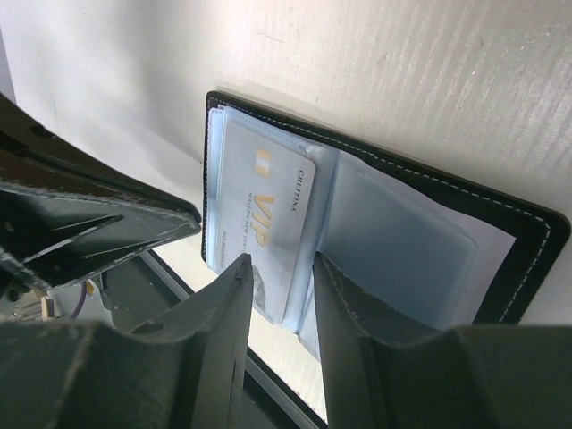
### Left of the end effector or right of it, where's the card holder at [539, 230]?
The answer is right.

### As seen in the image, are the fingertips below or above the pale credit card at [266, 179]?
In the image, the fingertips are below the pale credit card at [266, 179].

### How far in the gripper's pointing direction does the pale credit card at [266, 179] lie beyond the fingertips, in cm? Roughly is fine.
3 cm or so.

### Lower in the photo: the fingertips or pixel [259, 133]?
The fingertips are lower in the photo.

